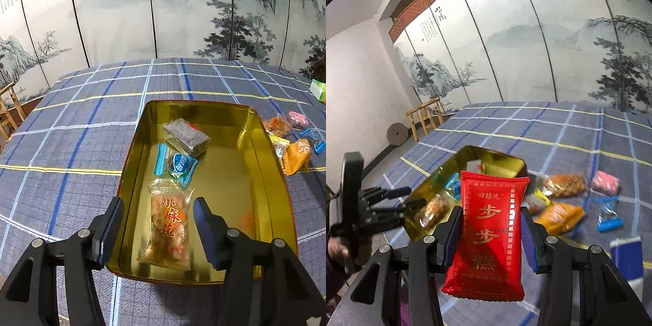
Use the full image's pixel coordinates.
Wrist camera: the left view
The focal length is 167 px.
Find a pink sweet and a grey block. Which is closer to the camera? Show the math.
Pink sweet: at (297, 118), depth: about 24.9 cm
Grey block: at (185, 137), depth: about 22.3 cm
Comparison: 22.3 < 24.9
Closer: grey block
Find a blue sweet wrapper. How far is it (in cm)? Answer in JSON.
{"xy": [177, 164], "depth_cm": 19.8}
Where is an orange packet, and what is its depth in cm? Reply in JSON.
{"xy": [296, 156], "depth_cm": 19.4}
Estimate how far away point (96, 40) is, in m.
0.855
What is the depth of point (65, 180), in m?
0.224
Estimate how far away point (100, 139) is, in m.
0.275
